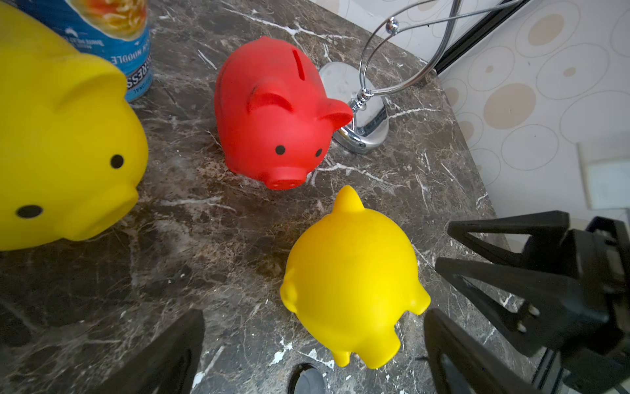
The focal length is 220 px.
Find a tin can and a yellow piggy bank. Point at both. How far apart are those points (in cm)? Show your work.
Tin can: pixel (103, 26), depth ~ 13.5 cm
Yellow piggy bank: pixel (351, 288), depth ~ 14.6 cm
Offset across the image ~ 21.8 cm
Depth offset = 14.6 - 13.5 = 1.1 cm
Straight-line distance = sqrt(offset across the image**2 + depth offset**2) = sqrt(21.8**2 + 1.1**2) = 21.8 cm
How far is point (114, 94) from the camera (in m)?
0.106
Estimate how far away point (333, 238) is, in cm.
16.6
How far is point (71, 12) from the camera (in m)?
0.122
